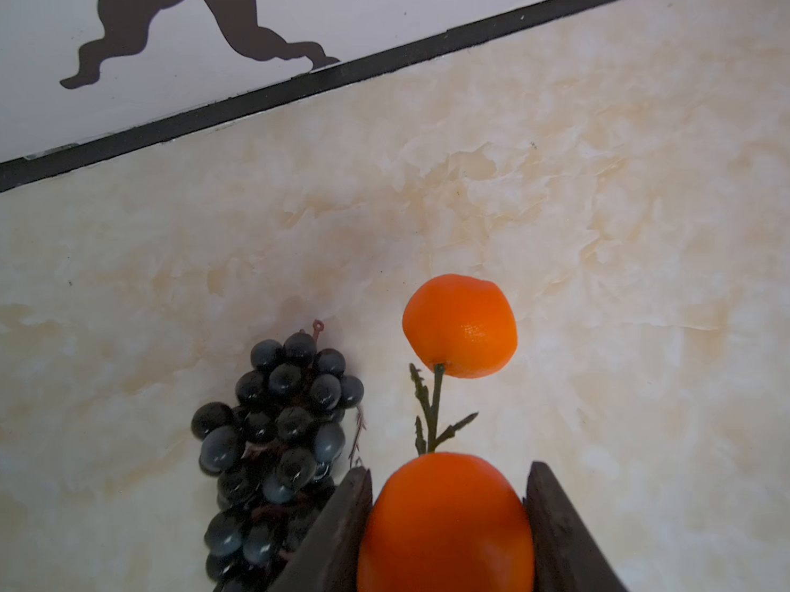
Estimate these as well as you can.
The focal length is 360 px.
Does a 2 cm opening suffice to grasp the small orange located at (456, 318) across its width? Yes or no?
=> no
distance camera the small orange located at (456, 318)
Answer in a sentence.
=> From the lens, the small orange located at (456, 318) is about 12.2 cm away.
